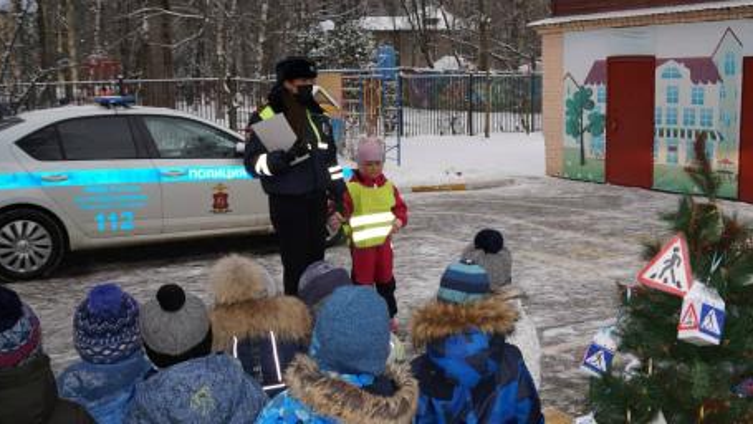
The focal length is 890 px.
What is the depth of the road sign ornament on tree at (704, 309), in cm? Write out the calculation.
Endpoints: (700, 281), (700, 346)
Real size ≈ 20.0 cm
Size in pixels = 346 - 281 = 65 px
Distance = focal length * real size / size in pixels = 890 * 20.0 / 65 = 273.8 cm
